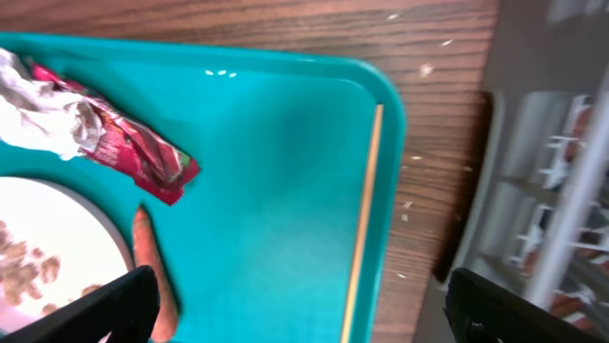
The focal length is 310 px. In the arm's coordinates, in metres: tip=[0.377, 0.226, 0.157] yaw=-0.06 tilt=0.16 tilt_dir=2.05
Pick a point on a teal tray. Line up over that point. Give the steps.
Teal tray: pixel (265, 112)
Where the gripper would land: (320, 157)
Gap right in the picture ≈ -0.044 m
Gap up in the picture ≈ 0.034 m
Picture right, in the arm's axes = (cos(yaw), sin(yaw)) = (cos(-0.06), sin(-0.06)) = (0.998, -0.060)
Picture up, in the arm's axes = (-sin(yaw), cos(yaw)) = (0.060, 0.998)
Move = gap right * picture right + gap up * picture up = -0.044 * (0.998, -0.060) + 0.034 * (0.060, 0.998) = (-0.042, 0.037) m
New position = tip + move = (0.377, 0.226) + (-0.042, 0.037) = (0.335, 0.263) m
Length of the move = sqrt((-0.042)^2 + 0.037^2) = 0.056 m
Already lined up (within 0.02 m)? 0.056 >= 0.02, so no
